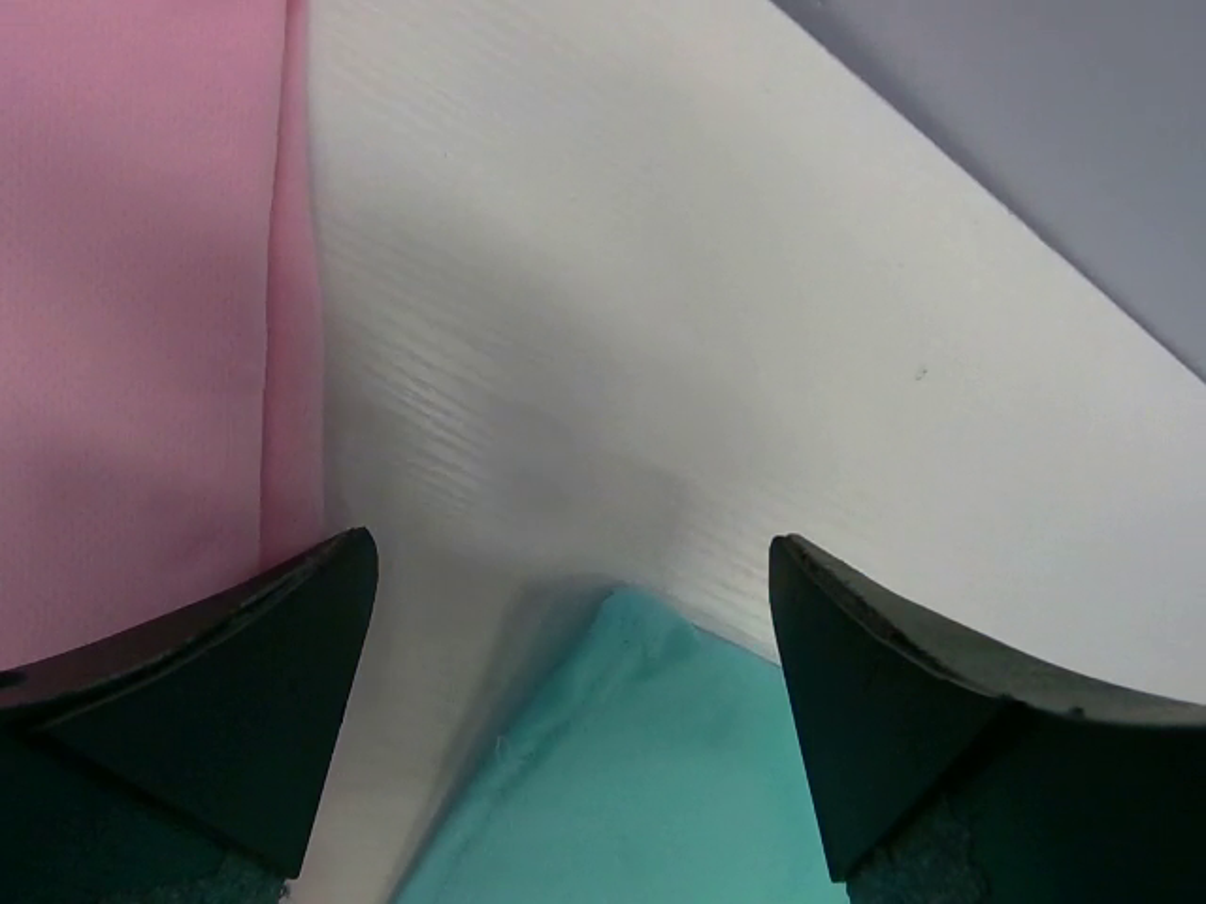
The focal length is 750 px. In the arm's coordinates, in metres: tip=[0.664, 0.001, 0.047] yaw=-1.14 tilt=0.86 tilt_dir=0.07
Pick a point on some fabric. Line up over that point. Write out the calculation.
Fabric: pixel (161, 339)
Spot straight below the gripper: (533, 516)
Error right in the picture ~ -0.072 m
Error up in the picture ~ 0.039 m
Picture right, in the arm's axes = (cos(yaw), sin(yaw)) = (cos(-1.14), sin(-1.14)) = (0.418, -0.909)
Picture up, in the arm's axes = (-sin(yaw), cos(yaw)) = (0.909, 0.418)
Move = error right * picture right + error up * picture up = -0.072 * (0.418, -0.909) + 0.039 * (0.909, 0.418) = (0.005, 0.082) m
Goal = tip + move = (0.664, 0.001) + (0.005, 0.082) = (0.669, 0.083) m
Length of the move = sqrt(0.005**2 + 0.082**2) = 0.082 m
Lined up before the move (within 0.02 m)? 0.082 >= 0.02, so no
